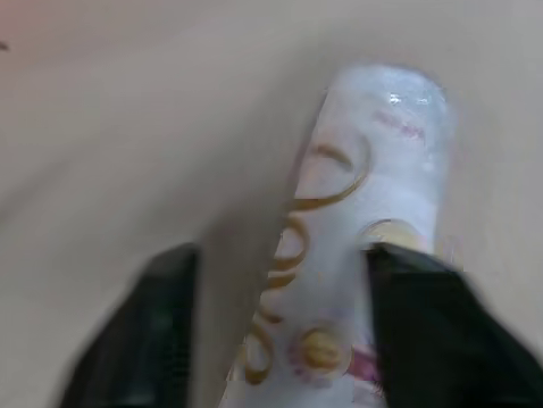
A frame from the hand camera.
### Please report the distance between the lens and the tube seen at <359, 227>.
0.116 m

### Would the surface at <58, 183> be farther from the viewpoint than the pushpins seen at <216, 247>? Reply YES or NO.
no pushpins in view

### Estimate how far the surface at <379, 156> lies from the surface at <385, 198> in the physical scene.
0.013 m

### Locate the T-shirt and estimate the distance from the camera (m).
no T-shirt visible

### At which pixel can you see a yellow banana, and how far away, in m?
can't see any yellow banana

